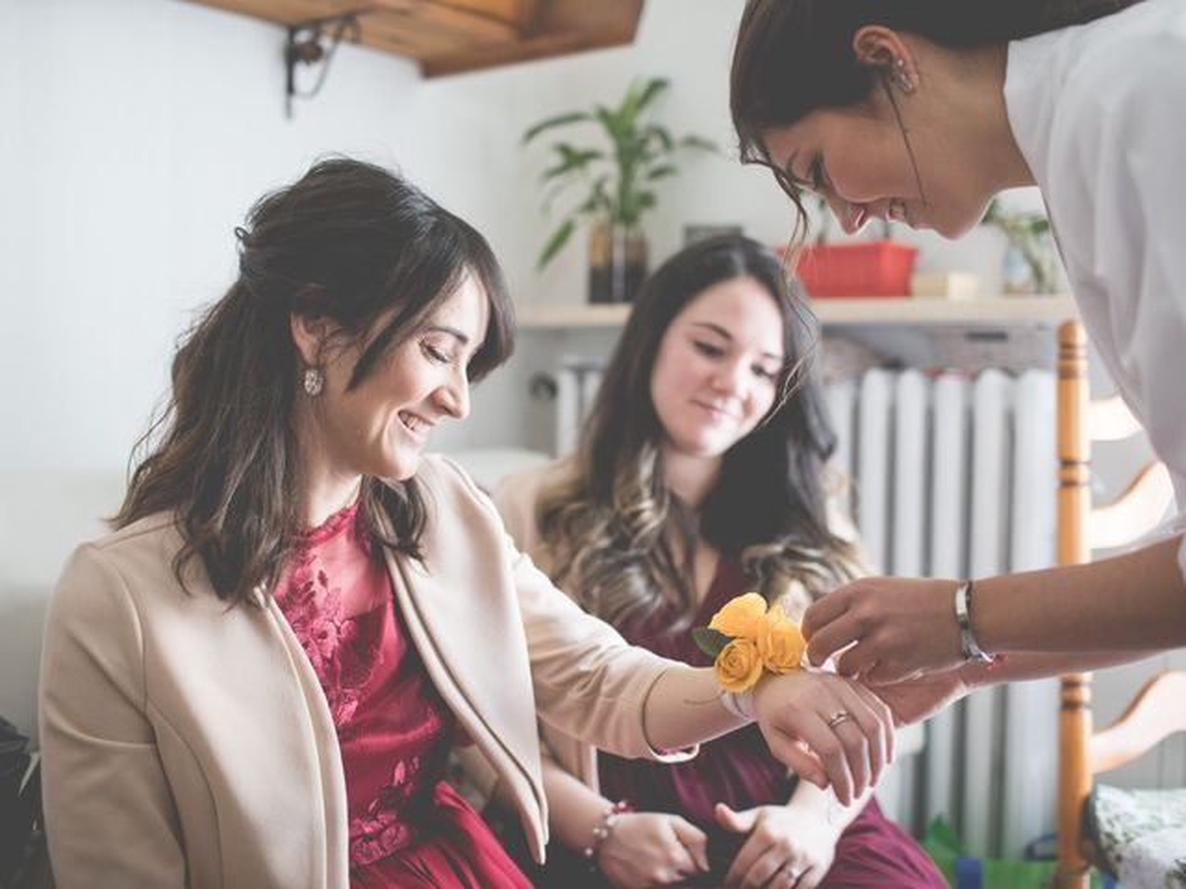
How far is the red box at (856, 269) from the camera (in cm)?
281.8
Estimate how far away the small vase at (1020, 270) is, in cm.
271.5
